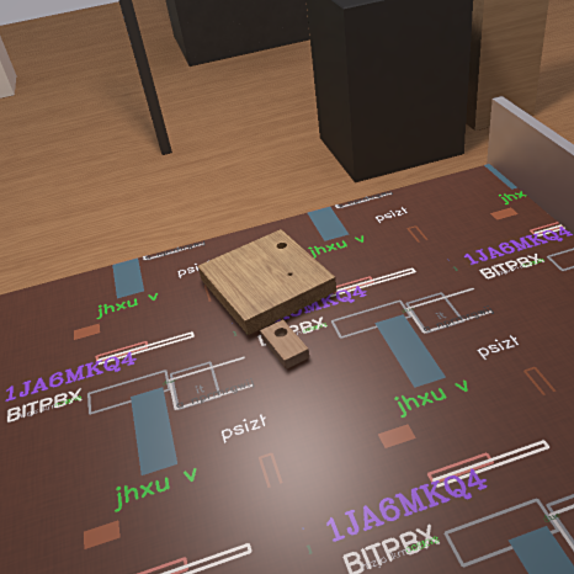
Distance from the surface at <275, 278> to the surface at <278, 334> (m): 0.107
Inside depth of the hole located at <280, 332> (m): 0.011
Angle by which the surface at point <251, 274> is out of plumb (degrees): 90
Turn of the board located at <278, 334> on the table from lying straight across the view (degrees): 61
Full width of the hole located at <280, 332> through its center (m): 0.020
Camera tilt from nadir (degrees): 51
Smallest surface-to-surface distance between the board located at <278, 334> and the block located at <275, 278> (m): 0.020
